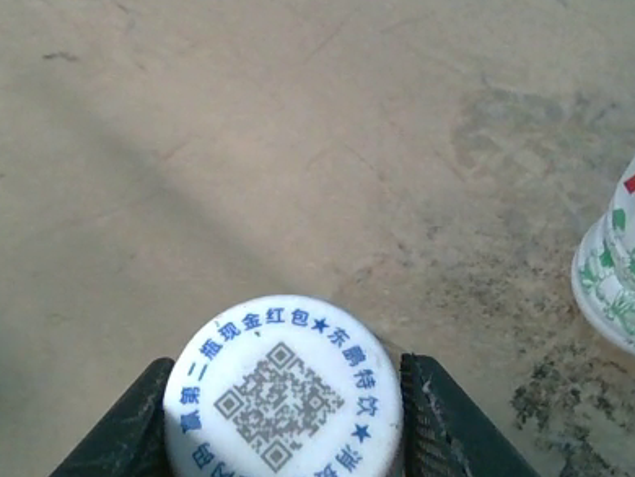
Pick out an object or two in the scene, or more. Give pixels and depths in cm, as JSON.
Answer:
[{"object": "white cap", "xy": [287, 409], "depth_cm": 7.9}]

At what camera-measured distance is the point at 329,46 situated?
0.391 meters

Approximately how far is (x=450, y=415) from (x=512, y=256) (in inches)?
9.80

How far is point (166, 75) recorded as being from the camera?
0.378 metres

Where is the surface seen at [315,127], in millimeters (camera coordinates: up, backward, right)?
(62, -355, -2)

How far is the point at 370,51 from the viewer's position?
0.389m

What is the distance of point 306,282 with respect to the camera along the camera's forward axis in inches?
11.95

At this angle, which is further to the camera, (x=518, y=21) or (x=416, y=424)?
(x=518, y=21)

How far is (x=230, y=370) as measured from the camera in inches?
3.19

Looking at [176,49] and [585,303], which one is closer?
[585,303]

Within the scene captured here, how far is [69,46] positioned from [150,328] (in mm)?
209

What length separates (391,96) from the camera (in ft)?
1.205

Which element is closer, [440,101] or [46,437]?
[46,437]

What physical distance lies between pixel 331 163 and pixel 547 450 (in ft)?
0.549

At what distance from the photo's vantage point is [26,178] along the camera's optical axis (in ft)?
1.101

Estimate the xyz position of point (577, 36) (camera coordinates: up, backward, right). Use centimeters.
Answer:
(12.6, -39.6, 16.3)

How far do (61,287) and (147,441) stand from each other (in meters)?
0.251

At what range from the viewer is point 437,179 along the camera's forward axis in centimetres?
33.5
